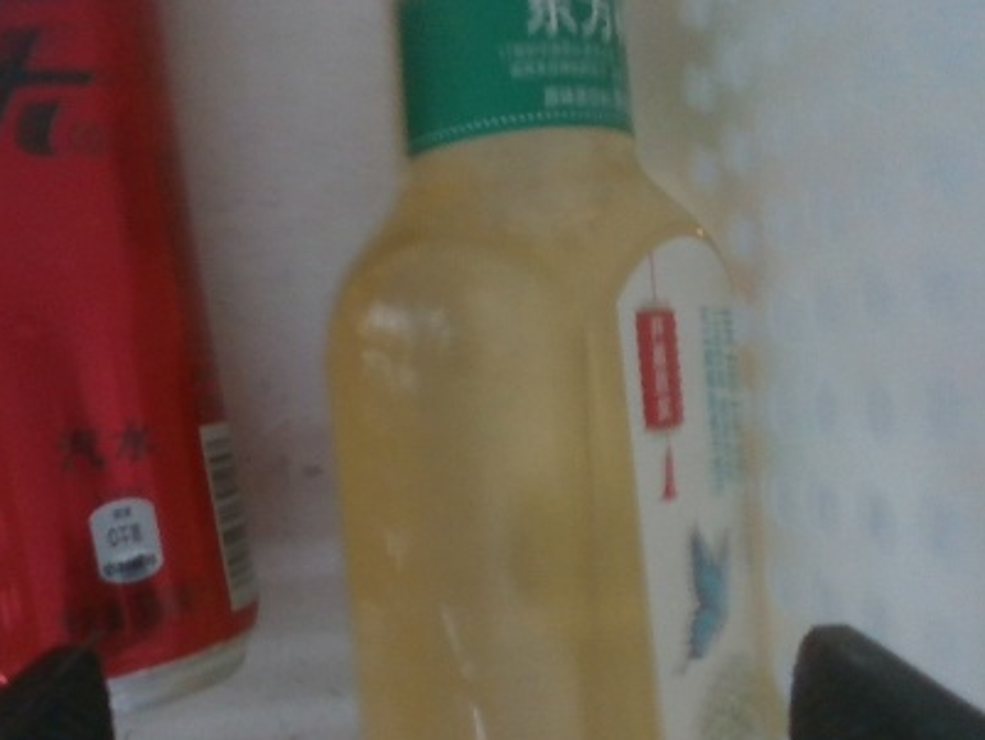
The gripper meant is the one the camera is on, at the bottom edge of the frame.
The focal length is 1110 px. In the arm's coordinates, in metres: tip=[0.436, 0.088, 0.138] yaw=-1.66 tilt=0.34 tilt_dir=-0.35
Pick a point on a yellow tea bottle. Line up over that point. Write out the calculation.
Yellow tea bottle: pixel (534, 488)
Spot straight below the gripper: (413, 636)
Offset right in the image ≈ 0.017 m
Offset up in the image ≈ 0.022 m
Image right, in the arm's axes = (cos(yaw), sin(yaw)) = (cos(-1.66), sin(-1.66)) = (-0.089, -0.996)
Image up, in the arm's axes = (-sin(yaw), cos(yaw)) = (0.996, -0.089)
Move = offset right × image right + offset up × image up = 0.017 × (-0.089, -0.996) + 0.022 × (0.996, -0.089) = (0.020, -0.019) m
Goal = tip + move = (0.436, 0.088) + (0.020, -0.019) = (0.456, 0.069) m
Distance to move = √(0.020² + (-0.019)²) = 0.028 m
Already lined up (within 0.02 m)? 0.028 ≥ 0.02, so no
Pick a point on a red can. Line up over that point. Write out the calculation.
Red can: pixel (45, 340)
Spot straight below the gripper: (413, 636)
Offset right in the image ≈ -0.054 m
Offset up in the image ≈ 0.045 m
Image right, in the arm's axes = (cos(yaw), sin(yaw)) = (cos(-1.66), sin(-1.66)) = (-0.089, -0.996)
Image up, in the arm's axes = (-sin(yaw), cos(yaw)) = (0.996, -0.089)
Move = offset right × image right + offset up × image up = -0.054 × (-0.089, -0.996) + 0.045 × (0.996, -0.089) = (0.050, 0.050) m
Goal = tip + move = (0.436, 0.088) + (0.050, 0.050) = (0.486, 0.138) m
Distance to move = √(0.050² + 0.050²) = 0.071 m
Already lined up (within 0.02 m)? 0.071 ≥ 0.02, so no
